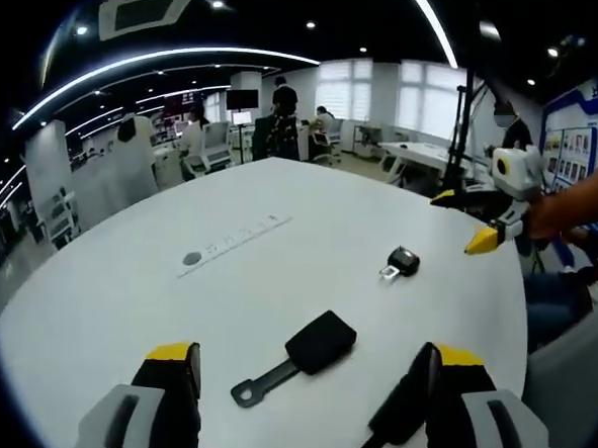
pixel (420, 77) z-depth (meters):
2.8
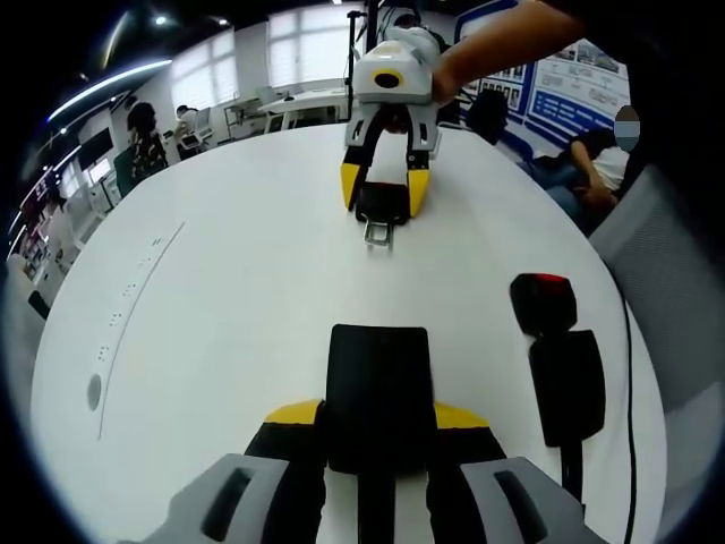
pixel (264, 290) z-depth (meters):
0.2
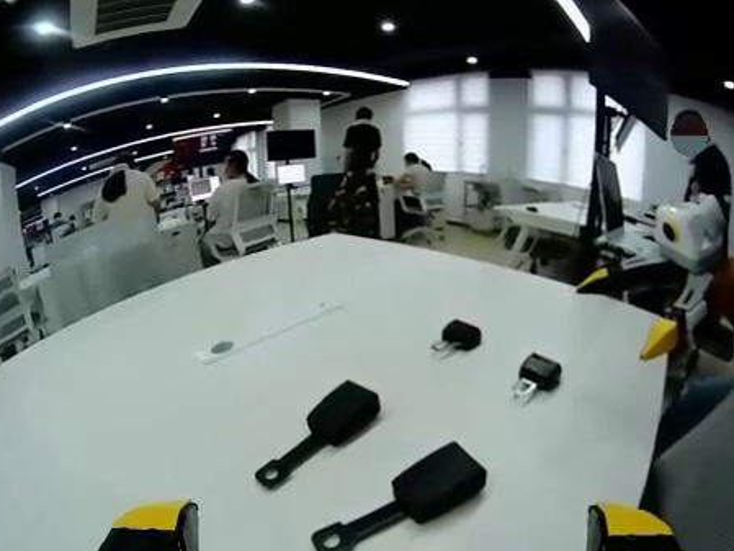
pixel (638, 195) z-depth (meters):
2.8
